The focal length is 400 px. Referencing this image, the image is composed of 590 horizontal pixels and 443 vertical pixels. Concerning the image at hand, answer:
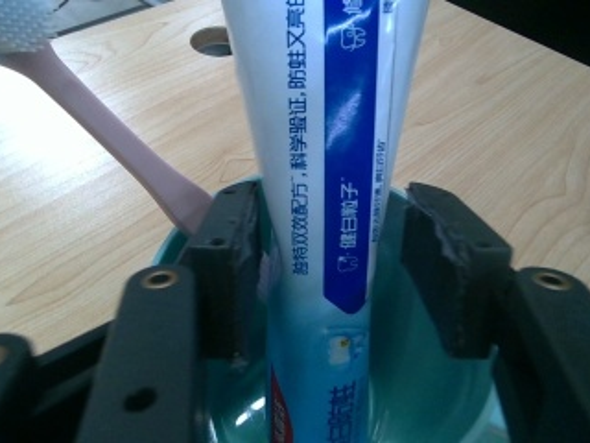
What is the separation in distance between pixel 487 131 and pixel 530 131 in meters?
0.036

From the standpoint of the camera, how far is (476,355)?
3.06 inches

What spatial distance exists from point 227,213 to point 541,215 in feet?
0.785

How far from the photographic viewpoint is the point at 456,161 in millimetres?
277

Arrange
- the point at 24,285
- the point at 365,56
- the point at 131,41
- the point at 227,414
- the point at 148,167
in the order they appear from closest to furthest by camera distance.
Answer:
the point at 365,56, the point at 148,167, the point at 227,414, the point at 24,285, the point at 131,41

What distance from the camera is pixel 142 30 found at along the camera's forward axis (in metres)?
0.351

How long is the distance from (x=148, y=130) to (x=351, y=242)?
0.766ft

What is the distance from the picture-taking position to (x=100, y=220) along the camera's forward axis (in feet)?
0.748

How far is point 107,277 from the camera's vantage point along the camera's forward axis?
0.207m

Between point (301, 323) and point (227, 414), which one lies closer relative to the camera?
point (301, 323)

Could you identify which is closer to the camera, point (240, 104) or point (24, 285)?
point (24, 285)

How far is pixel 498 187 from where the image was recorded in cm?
26.5

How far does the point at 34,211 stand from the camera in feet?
0.751

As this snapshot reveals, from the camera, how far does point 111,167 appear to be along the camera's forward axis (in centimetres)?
25.3

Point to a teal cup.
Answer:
(177, 242)

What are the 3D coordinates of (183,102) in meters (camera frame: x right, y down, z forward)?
(-0.081, -0.087, 0.296)

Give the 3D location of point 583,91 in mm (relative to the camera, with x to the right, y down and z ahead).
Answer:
(257, -116, 345)

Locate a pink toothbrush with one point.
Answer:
(102, 119)

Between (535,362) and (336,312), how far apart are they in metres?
0.038
